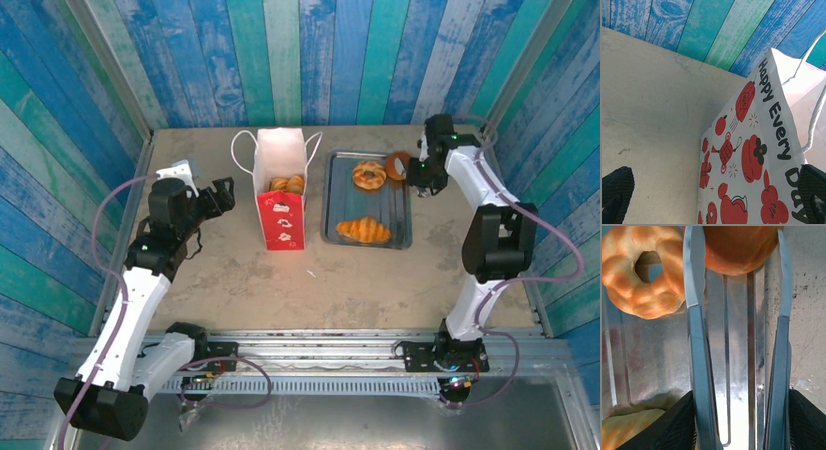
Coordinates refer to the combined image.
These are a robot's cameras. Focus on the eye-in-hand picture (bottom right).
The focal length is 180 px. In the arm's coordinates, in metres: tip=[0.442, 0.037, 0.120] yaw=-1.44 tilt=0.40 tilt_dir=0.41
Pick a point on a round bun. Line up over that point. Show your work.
Round bun: at (738, 249)
Going straight down, the gripper lands at: (754, 356)
Error right in the image ≈ -0.010 m
Error up in the image ≈ 0.096 m
Image right, in the arm's axes = (cos(yaw), sin(yaw)) = (cos(-1.44), sin(-1.44)) = (0.130, -0.991)
Image up, in the arm's axes = (-sin(yaw), cos(yaw)) = (0.991, 0.130)
Move = error right × image right + error up × image up = -0.010 × (0.130, -0.991) + 0.096 × (0.991, 0.130) = (0.094, 0.022) m
Goal = tip + move = (0.442, 0.037) + (0.094, 0.022) = (0.536, 0.059) m
Length of the move = √(0.094² + 0.022²) = 0.097 m
Lined up to begin with (within 0.02 m)? 0.097 ≥ 0.02, so no
